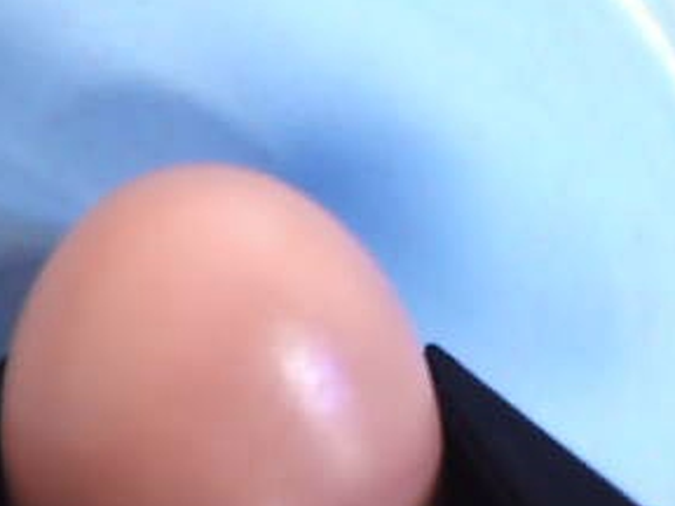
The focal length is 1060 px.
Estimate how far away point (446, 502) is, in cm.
10.4
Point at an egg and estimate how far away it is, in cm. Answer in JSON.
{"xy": [223, 425], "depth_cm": 8.7}
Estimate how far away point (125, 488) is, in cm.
8.7
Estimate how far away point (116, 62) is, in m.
0.143
